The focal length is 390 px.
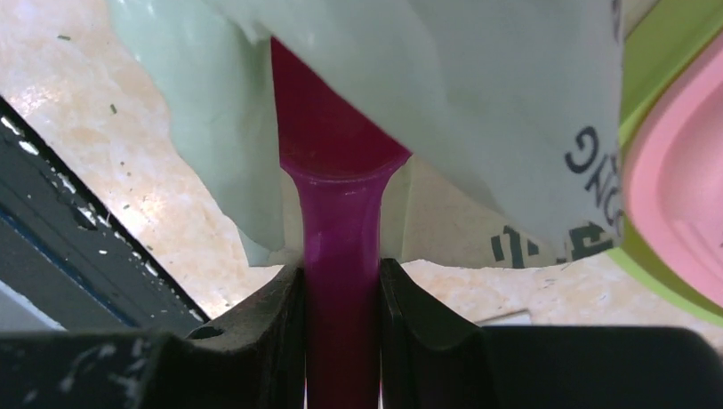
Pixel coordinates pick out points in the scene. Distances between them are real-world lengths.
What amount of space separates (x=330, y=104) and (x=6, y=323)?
423 millimetres

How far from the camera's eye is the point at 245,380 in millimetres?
48

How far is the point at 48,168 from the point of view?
0.883 ft

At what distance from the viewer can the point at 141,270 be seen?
0.324m

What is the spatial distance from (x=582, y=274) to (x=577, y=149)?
325mm

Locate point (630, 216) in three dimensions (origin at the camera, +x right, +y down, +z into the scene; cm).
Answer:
(14.2, 0.6, 20.2)

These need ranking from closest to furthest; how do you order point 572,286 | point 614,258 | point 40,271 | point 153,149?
point 614,258
point 153,149
point 40,271
point 572,286

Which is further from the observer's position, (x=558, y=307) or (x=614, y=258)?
(x=558, y=307)

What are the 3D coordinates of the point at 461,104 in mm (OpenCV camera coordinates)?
(20, -20, 77)

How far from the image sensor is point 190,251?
0.318m

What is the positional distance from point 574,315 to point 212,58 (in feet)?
1.365

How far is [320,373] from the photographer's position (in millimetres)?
118

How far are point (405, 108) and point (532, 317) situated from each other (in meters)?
0.370

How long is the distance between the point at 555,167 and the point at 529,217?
0.012 meters

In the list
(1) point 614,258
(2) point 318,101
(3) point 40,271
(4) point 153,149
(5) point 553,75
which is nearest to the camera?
(5) point 553,75

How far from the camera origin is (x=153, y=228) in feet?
0.996

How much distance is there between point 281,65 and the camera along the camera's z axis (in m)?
0.095

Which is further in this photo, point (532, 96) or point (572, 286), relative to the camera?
point (572, 286)

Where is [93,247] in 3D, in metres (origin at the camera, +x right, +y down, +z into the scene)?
(-0.218, 0.035, 0.307)

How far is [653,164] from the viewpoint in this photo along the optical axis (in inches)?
7.21

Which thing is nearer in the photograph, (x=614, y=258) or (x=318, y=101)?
(x=318, y=101)

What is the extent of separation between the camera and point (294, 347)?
0.087 metres
